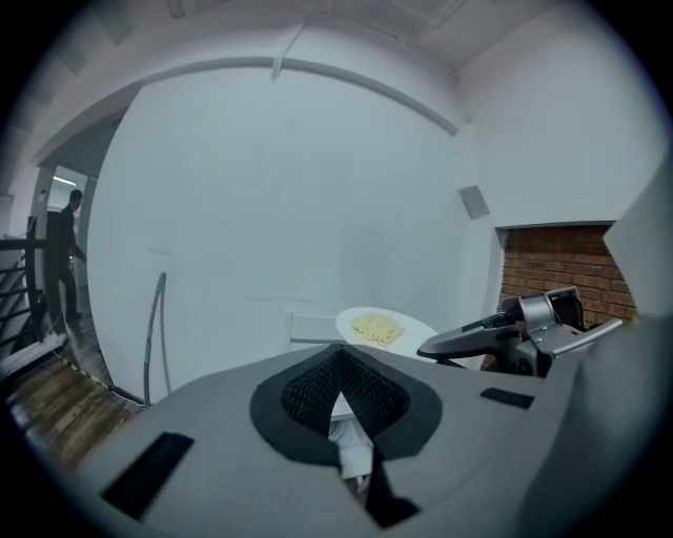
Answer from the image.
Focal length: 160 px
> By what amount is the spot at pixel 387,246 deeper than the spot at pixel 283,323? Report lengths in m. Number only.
0.101
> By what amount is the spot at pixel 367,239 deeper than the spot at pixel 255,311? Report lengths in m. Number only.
0.100
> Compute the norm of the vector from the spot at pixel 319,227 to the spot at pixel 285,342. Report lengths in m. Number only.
0.487
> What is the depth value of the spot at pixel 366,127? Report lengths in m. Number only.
0.623
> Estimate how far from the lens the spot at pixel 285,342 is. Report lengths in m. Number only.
0.600
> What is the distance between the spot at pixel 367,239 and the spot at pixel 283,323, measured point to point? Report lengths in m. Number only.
0.496
